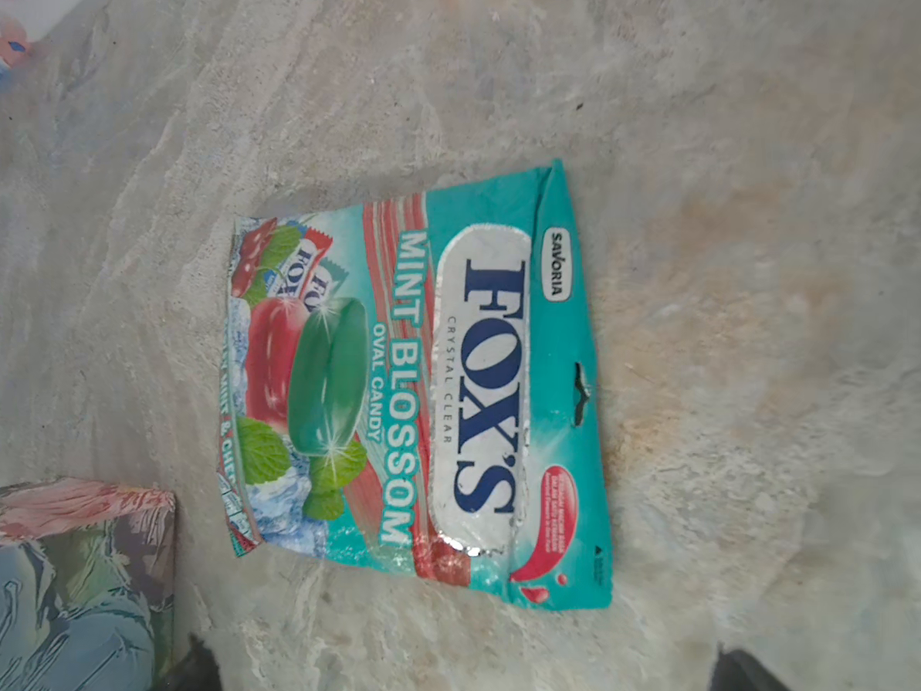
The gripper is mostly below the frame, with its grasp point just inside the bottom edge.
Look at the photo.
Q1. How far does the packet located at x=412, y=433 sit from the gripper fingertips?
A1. 3.2 in away.

